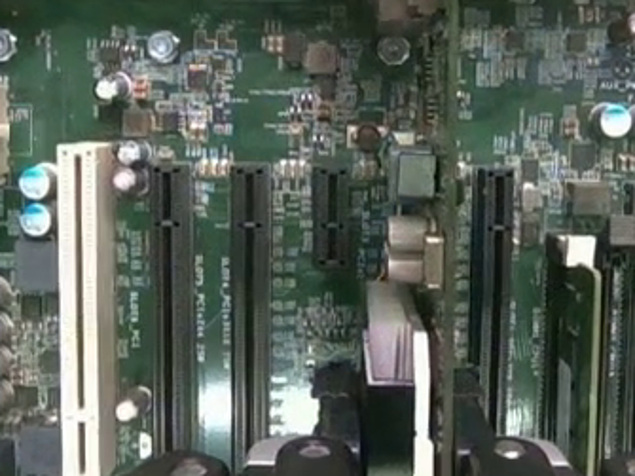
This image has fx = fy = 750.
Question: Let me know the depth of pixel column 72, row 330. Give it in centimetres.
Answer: 18.8

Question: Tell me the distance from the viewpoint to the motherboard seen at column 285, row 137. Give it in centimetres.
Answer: 18.8

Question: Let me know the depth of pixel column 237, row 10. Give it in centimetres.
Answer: 18.4

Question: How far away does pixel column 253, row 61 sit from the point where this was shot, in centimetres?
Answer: 18.6

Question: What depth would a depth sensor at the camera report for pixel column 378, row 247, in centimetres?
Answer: 19.1

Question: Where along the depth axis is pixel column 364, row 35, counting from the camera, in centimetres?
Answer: 18.4

